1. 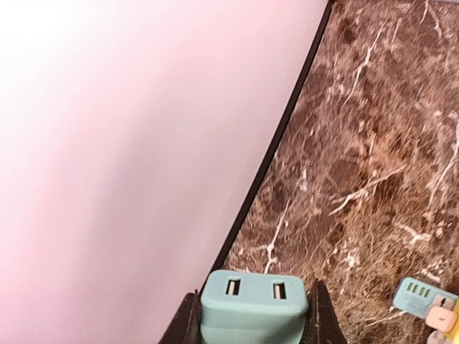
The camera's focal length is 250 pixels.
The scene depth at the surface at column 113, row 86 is 312 mm.
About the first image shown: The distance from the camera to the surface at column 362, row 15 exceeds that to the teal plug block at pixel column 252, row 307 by 442 mm.
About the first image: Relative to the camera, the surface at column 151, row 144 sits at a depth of 378 mm.
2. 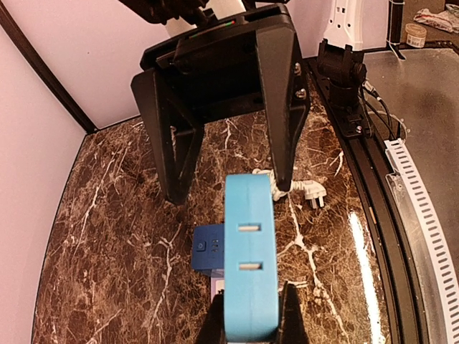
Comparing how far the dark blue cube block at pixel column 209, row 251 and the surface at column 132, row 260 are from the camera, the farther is the surface at column 132, row 260.
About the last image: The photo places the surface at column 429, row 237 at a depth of 276 mm.
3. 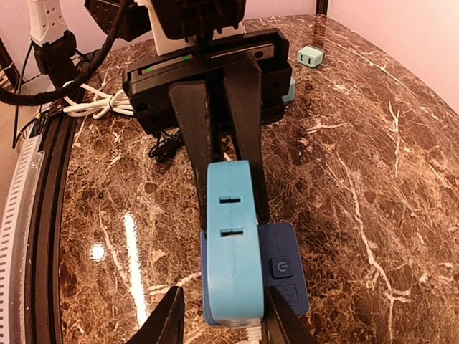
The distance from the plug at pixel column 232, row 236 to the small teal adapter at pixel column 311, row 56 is 437 mm.
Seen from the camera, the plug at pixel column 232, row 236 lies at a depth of 76 mm.
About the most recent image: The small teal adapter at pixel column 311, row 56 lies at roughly 404 mm from the camera.
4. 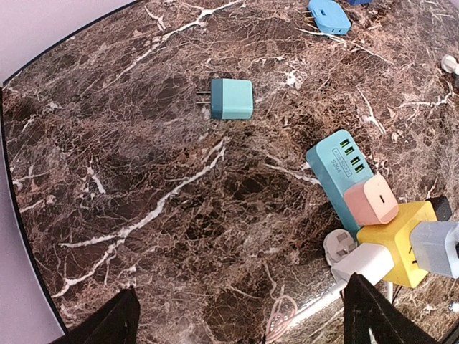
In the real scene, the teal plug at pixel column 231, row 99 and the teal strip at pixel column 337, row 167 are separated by 130 mm, point to point.
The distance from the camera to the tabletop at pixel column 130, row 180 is 258 mm.
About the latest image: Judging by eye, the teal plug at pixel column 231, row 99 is 249 mm from the camera.
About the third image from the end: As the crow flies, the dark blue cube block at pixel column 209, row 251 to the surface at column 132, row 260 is 206 mm.
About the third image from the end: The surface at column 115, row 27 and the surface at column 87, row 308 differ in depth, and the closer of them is the surface at column 87, row 308.
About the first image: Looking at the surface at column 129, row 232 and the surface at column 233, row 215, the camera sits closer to the surface at column 129, row 232.
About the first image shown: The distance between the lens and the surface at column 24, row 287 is 267 mm.
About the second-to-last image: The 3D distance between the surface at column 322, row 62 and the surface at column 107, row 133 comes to 420 mm.
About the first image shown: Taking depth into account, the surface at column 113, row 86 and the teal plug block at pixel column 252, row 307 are 336 mm apart.
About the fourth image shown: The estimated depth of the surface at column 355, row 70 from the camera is 293 mm.
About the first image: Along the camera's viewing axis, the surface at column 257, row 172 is 566 mm out.
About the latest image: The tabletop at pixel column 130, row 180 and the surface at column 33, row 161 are 153 mm apart.
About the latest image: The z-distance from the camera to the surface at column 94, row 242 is 244 mm.
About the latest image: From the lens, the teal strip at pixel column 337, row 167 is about 233 mm away.
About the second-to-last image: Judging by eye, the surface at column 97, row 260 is 231 mm from the camera.
